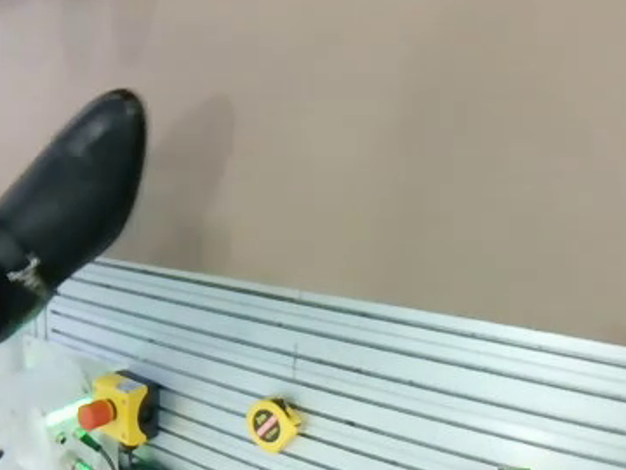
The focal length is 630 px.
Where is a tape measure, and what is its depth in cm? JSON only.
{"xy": [273, 422], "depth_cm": 70.4}
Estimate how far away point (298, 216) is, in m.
0.503
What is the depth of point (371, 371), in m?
0.647
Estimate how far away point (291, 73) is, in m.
0.485
